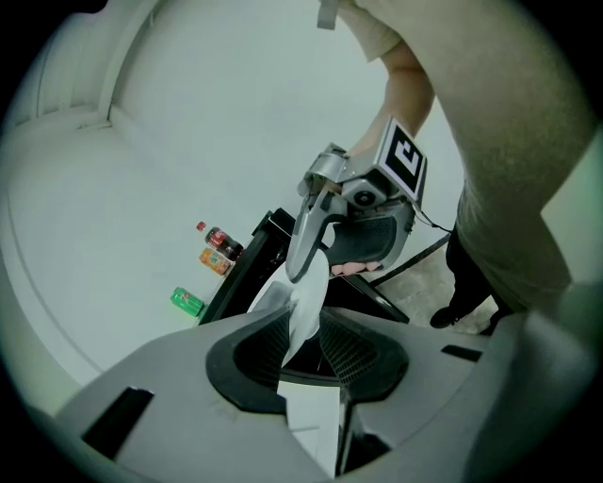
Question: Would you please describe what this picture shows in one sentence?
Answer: A wide-angle view shows a person using a hand-held gripper near a thin white item between the jaws in the foreground, with a few colourful drink containers off to the left.

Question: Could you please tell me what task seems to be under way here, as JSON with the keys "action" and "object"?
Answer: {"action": "handling with grippers", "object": "thin white item"}

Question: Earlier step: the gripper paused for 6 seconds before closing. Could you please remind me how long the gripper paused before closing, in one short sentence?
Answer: It paused for 6 seconds.

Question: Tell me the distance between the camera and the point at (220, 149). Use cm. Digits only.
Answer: 61.2

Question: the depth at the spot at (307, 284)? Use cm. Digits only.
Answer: 13.7

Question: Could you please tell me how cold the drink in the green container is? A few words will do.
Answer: Can't tell from the photo.

